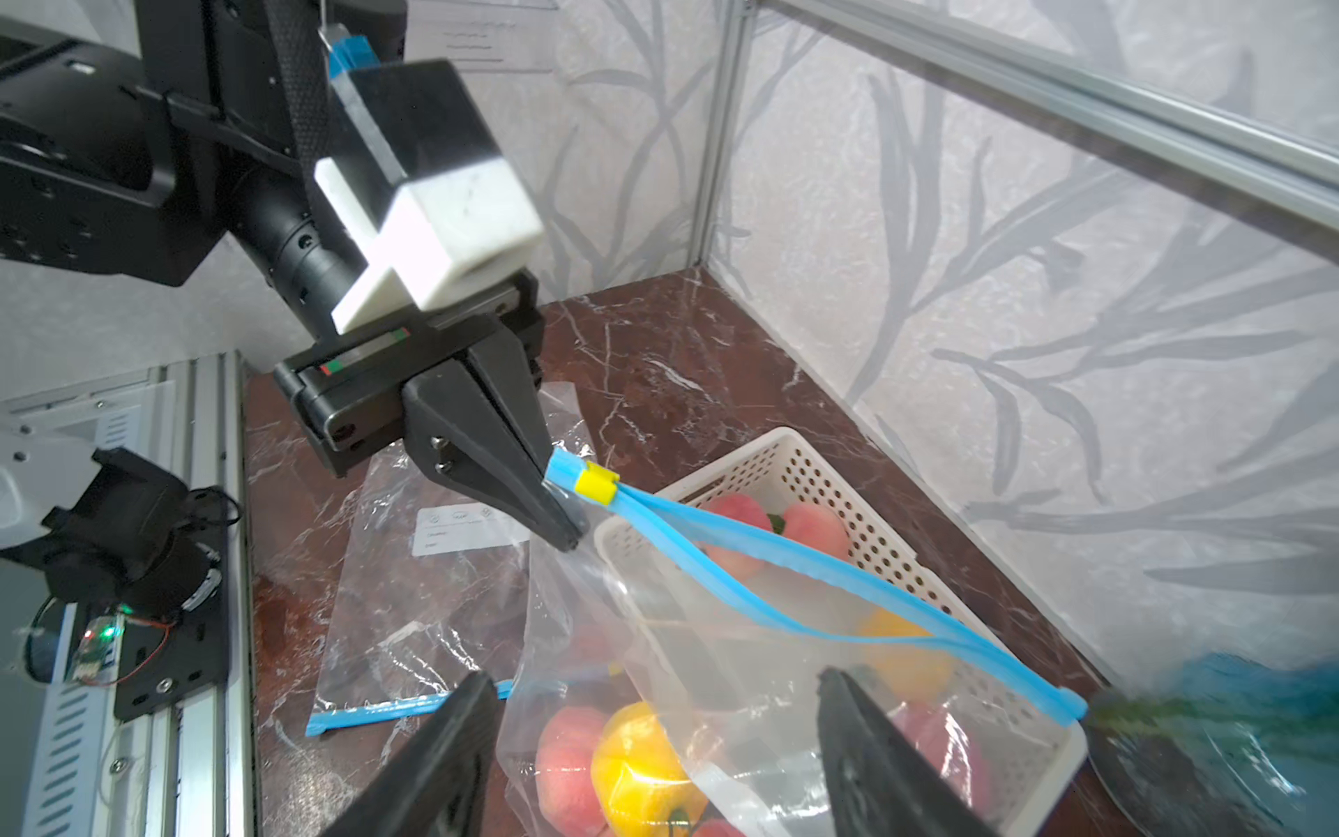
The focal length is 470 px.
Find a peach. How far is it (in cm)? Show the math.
Location: (816, 527)
Endpoints: (784, 514), (848, 540)
Apparent span = √((848 − 784)² + (540 − 514)²) = 69 px
Physical span ≈ 6.6 cm
Distance from the camera = focal length × physical span / apparent span = 470 × 6.6 / 69 = 45.0 cm
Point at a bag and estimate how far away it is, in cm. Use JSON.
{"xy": [429, 600], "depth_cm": 45.4}
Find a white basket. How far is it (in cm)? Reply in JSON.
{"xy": [774, 469], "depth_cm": 55.4}
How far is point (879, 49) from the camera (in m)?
0.521
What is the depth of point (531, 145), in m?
0.641
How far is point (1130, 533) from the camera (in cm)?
45.4
